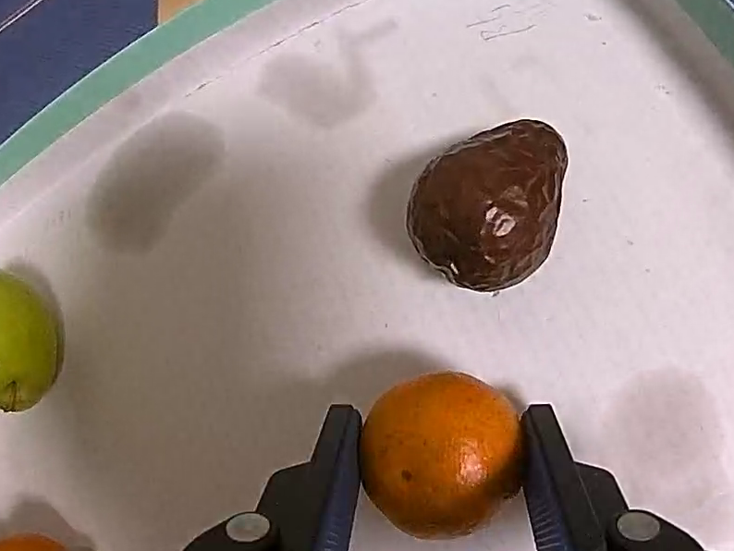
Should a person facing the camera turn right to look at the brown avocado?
no
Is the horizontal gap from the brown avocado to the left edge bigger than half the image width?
yes
